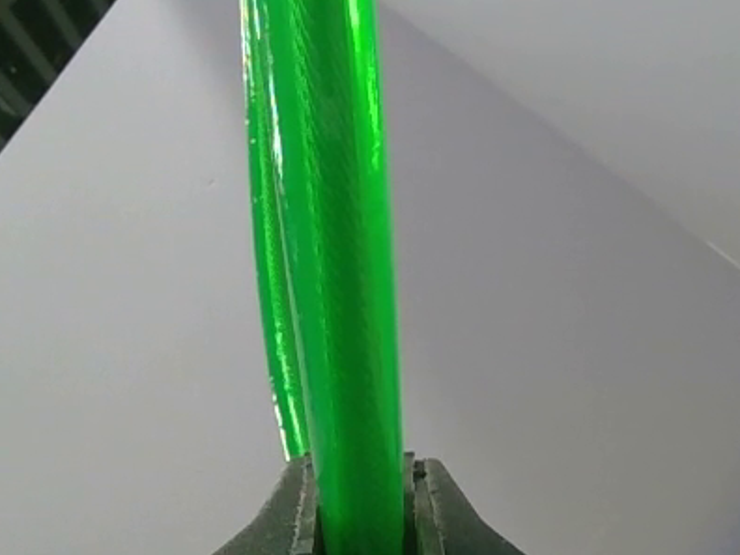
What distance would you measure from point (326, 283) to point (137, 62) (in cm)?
94.8

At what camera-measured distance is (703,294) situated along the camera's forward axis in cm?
90.2

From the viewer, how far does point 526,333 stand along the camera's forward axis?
35.25 inches

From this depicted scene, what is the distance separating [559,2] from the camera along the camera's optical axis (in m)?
0.72

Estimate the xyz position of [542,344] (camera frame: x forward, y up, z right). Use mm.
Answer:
(893, -75, 191)

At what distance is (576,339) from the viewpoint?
0.89 m

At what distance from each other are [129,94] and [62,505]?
0.47 m

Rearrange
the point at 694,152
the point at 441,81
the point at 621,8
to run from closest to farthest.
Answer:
the point at 621,8
the point at 694,152
the point at 441,81

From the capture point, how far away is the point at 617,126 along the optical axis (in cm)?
83.9

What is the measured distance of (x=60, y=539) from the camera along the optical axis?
2.892 ft

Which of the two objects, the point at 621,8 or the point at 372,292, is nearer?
the point at 372,292

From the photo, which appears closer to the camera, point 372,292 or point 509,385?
point 372,292

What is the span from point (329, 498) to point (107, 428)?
2.820 ft

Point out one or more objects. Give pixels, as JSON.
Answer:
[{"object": "green cable lock", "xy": [324, 184]}]

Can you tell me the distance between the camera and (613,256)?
0.91 m

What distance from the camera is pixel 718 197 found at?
2.680 ft

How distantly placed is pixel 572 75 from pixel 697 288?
0.936ft

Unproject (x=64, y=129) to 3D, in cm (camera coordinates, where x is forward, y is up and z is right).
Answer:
(95.4, 17.1, -35.6)
